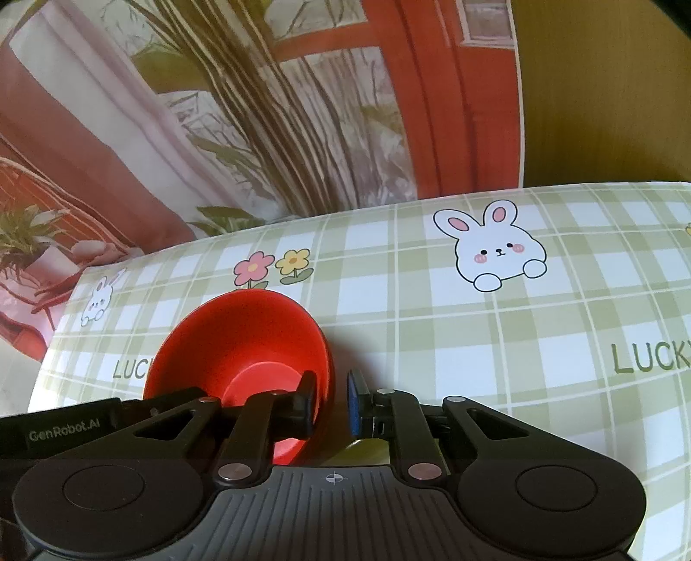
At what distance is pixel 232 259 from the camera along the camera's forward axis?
302 millimetres

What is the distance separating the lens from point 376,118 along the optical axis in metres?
0.232

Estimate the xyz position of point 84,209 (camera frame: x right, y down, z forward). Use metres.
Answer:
(-0.332, -0.126, 0.329)

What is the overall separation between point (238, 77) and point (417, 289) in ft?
0.710

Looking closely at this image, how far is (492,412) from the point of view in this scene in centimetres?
7.9

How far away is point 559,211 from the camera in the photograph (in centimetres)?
21.0

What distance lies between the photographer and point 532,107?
191 millimetres

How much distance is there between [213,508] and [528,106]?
12.00 inches

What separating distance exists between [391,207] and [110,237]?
396mm

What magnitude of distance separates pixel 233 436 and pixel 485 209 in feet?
0.823

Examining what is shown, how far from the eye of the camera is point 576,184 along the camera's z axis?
0.240 metres

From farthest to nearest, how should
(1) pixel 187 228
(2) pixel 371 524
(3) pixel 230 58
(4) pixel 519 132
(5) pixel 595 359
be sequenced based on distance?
1. (1) pixel 187 228
2. (4) pixel 519 132
3. (3) pixel 230 58
4. (5) pixel 595 359
5. (2) pixel 371 524

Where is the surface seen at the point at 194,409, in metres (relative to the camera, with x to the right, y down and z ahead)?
(-0.038, 0.030, 0.081)

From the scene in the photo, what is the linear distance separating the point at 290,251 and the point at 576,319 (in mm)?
232

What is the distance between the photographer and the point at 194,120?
0.240m

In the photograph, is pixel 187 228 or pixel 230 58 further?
pixel 187 228

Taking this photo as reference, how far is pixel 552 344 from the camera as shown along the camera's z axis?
16.0 cm

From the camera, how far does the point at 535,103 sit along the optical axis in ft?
0.614

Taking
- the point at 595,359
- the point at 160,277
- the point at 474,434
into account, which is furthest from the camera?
the point at 160,277

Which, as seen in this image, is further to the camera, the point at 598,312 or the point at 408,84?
the point at 408,84

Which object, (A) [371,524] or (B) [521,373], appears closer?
(A) [371,524]

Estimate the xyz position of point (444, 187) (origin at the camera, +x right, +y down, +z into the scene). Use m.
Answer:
(0.110, -0.112, 0.285)

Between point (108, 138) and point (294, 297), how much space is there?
10.16 inches
